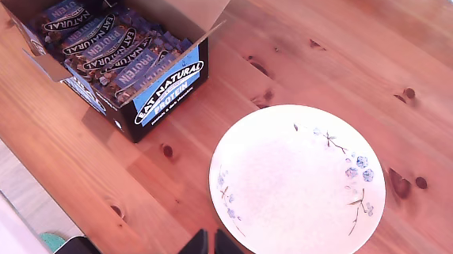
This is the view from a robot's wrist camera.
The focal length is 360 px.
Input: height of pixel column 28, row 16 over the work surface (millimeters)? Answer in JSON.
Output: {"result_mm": 47}
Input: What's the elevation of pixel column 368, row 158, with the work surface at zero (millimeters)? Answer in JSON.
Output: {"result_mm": 29}
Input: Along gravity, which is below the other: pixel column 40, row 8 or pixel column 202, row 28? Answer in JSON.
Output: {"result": "pixel column 40, row 8"}
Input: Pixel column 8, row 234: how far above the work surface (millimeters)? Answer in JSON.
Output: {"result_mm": 15}
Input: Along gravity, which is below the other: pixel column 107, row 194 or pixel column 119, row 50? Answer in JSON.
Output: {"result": "pixel column 107, row 194"}
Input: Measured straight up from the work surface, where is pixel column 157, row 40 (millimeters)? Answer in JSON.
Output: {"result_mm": 37}
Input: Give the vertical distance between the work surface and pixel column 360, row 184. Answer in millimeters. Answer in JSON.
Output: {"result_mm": 17}
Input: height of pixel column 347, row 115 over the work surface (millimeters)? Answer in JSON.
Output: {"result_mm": 0}
